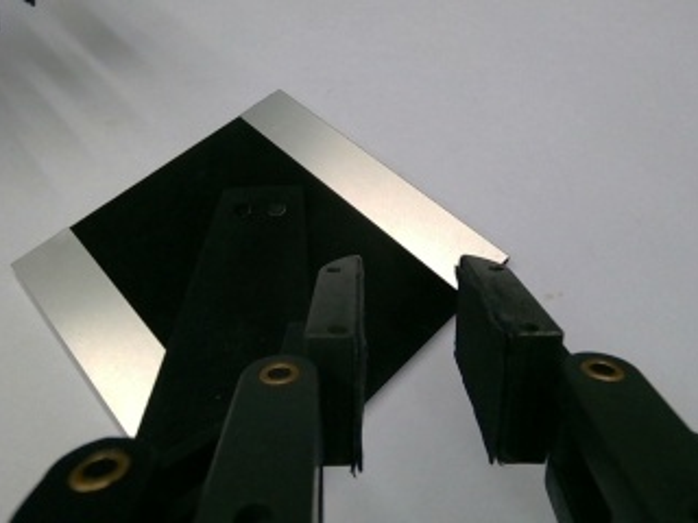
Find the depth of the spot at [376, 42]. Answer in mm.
289 mm
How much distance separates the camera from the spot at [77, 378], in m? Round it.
0.20 m
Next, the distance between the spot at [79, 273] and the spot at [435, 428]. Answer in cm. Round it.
17 cm
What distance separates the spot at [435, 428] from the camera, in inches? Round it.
7 in
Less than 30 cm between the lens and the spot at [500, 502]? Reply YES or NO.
YES
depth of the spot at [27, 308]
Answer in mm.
215 mm
